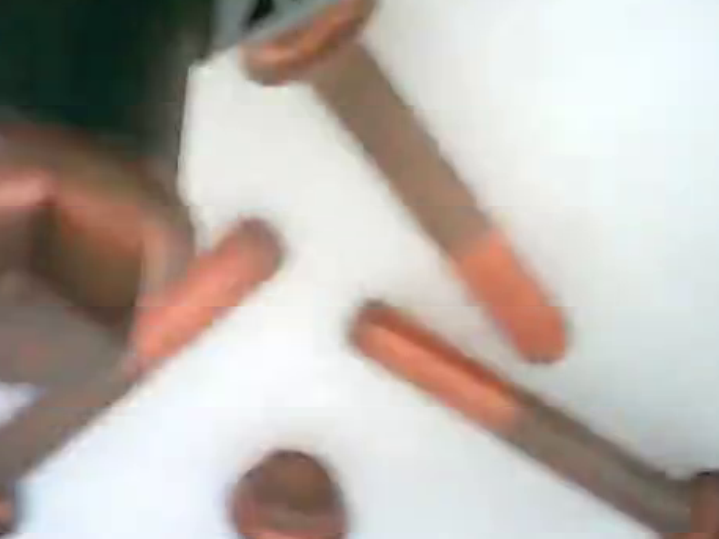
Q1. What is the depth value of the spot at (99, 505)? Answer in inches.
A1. It's 7 in away.

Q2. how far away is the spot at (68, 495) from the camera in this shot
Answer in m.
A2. 0.19 m from the camera.

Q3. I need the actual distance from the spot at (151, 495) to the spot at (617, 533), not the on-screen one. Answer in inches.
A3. Approximately 5 in.

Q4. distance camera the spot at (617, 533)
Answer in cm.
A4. Looks like 19 cm.

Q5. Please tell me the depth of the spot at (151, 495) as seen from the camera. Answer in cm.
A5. It's about 19 cm away.

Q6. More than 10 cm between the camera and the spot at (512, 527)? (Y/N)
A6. Y

